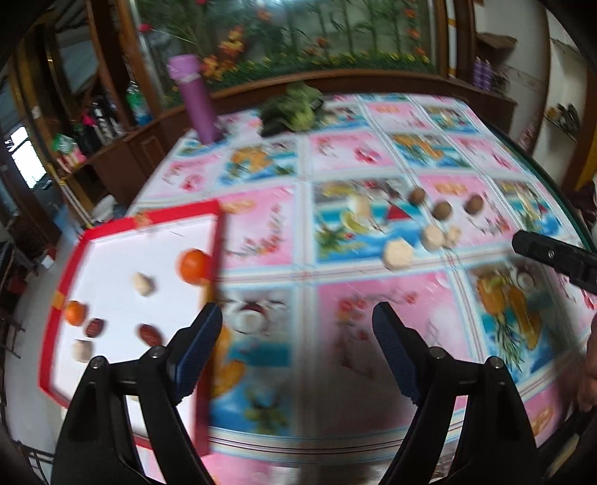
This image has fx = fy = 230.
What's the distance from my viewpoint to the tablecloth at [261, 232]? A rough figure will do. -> Around 24 cm
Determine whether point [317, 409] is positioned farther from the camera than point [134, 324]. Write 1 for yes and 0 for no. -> 0
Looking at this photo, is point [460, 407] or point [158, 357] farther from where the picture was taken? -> Point [460, 407]
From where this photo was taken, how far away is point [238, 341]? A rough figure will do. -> Around 17 cm
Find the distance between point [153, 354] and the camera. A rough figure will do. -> Around 7 cm
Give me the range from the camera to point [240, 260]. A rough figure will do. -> Around 22 cm
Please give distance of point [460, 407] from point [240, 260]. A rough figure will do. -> Around 23 cm
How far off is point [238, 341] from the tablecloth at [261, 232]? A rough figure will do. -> Around 12 cm
